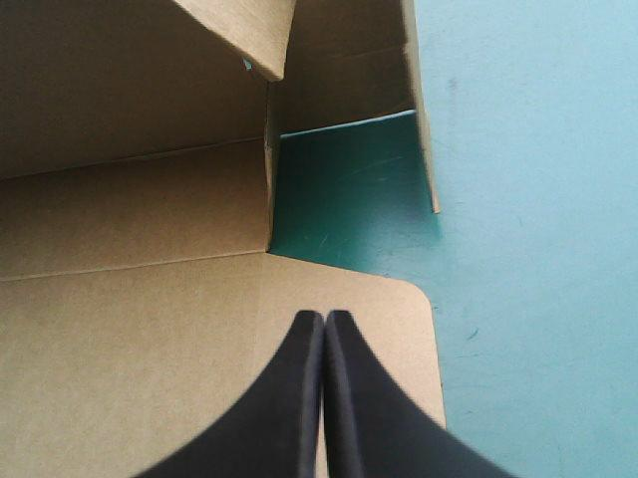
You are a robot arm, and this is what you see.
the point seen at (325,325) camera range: 109 mm
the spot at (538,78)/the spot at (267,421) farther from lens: the spot at (538,78)
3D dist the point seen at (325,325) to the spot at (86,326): 254 mm
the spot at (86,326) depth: 311 mm
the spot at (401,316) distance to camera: 268 mm
